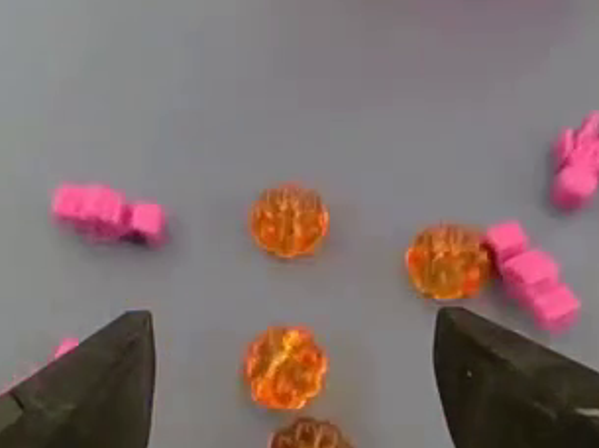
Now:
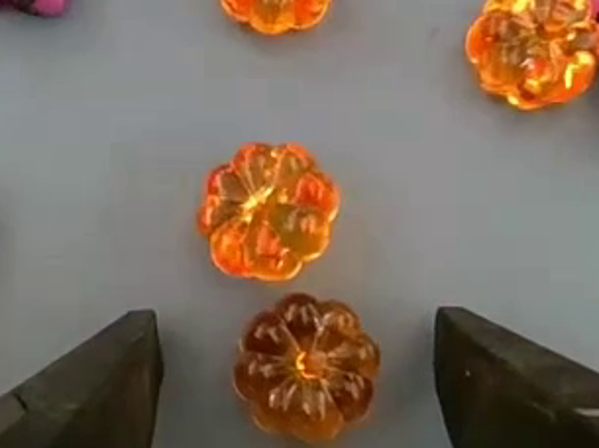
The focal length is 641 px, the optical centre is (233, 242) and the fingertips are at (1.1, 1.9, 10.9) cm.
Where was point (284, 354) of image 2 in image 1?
out of view
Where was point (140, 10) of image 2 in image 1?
[206, 243]
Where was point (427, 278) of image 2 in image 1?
[383, 410]
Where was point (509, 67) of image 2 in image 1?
[430, 277]
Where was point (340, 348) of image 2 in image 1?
out of view
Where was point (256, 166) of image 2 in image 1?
[277, 339]
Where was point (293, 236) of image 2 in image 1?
[299, 383]
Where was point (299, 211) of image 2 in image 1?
[302, 367]
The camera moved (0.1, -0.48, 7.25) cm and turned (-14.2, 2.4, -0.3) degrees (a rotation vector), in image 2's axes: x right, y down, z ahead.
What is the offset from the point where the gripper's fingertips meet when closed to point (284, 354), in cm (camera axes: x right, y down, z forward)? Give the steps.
In image 1: out of view, so can't triangulate
Depth ≈ 10.1 cm
Right of the camera = (x - centre x) × depth / focal length = (284 - 233) × 10.1 / 641 = 0.8 cm
Down from the camera = (y - centre y) × depth / focal length = (354 - 242) × 10.1 / 641 = 1.8 cm
Offset = (right, down, depth) - fingertips = (0.8, 1.8, 10.1) - (1.1, 1.9, 10.9) = (-0.3, -0.1, -0.8) cm
Between the fingers? yes
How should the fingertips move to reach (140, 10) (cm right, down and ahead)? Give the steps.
In image 1: (206, 243)
Lens distortion: small
Corrected for the turn = (206, 243) rotated by (14.2, -2.4, 0.3) degrees = (178, 80)
Parallax in y = 80 - 10 = 70 px
Pixels from centre = 80 - 242 = -162 px
Depth = (focal length × move down - pixels from centre × move ahead) / parallax = (641 × (-0.48) - (-162) × 7.25) / 70 = (-307.68 - (-1174.5)) / 70 = 866.82 / 70 = 12.4 cm
Right of the camera = (x - centre x) × depth / focal length = (140 - 233) × 12.4 / 641 = -1.8 cm
Down from the camera = (y - centre y) × depth / focal length = (10 - 242) × 12.4 / 641 = -4.5 cm
Offset = (right, down, depth) - fingertips = (-1.8, -4.5, 12.4) - (1.1, 1.9, 10.9) = (-2.9, -6.4, 1.5) cm
Between the fingers? no
